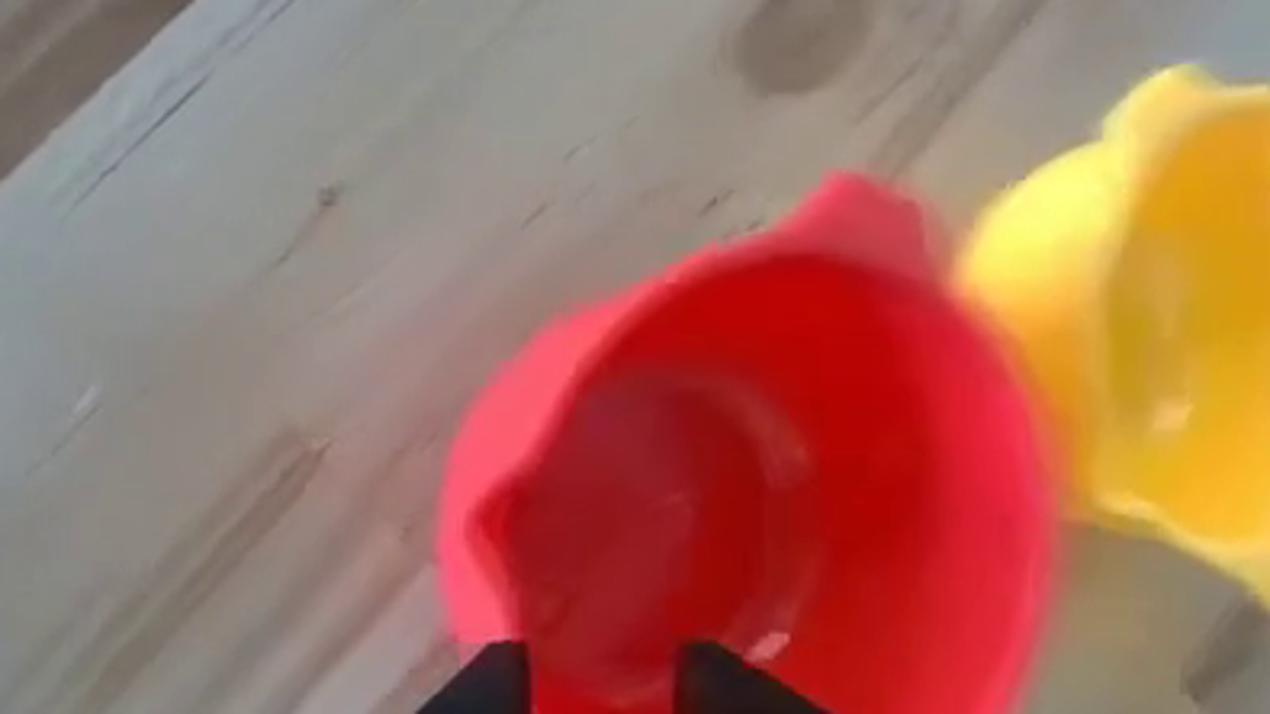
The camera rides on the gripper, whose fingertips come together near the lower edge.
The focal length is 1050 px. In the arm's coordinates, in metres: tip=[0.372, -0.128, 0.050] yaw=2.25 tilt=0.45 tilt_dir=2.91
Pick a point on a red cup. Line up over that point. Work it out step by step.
Red cup: pixel (750, 480)
Spot straight below the gripper: (449, 605)
Gap right in the picture ~ 0.047 m
Gap up in the picture ~ 0.019 m
Picture right, in the arm's axes = (cos(yaw), sin(yaw)) = (cos(2.25), sin(2.25)) = (-0.628, 0.778)
Picture up, in the arm's axes = (-sin(yaw), cos(yaw)) = (-0.778, -0.628)
Move = gap right * picture right + gap up * picture up = 0.047 * (-0.628, 0.778) + 0.019 * (-0.778, -0.628) = (-0.044, 0.025) m
Goal = tip + move = (0.372, -0.128) + (-0.044, 0.025) = (0.328, -0.103) m
Distance to move = sqrt((-0.044)**2 + 0.025**2) = 0.051 m
Lined up before the move (within 0.02 m)? 0.051 >= 0.02, so no
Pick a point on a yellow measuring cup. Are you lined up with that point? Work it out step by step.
Yellow measuring cup: pixel (1188, 265)
Spot straight below the gripper: (449, 605)
Gap right in the picture ~ 0.136 m
Gap up in the picture ~ 0.057 m
Picture right, in the arm's axes = (cos(yaw), sin(yaw)) = (cos(2.25), sin(2.25)) = (-0.628, 0.778)
Picture up, in the arm's axes = (-sin(yaw), cos(yaw)) = (-0.778, -0.628)
Move = gap right * picture right + gap up * picture up = 0.136 * (-0.628, 0.778) + 0.057 * (-0.778, -0.628) = (-0.130, 0.070) m
Goal = tip + move = (0.372, -0.128) + (-0.130, 0.070) = (0.242, -0.058) m
Distance to move = sqrt((-0.130)**2 + 0.070**2) = 0.148 m
Lined up (within 0.02 m)? 0.148 >= 0.02, so no
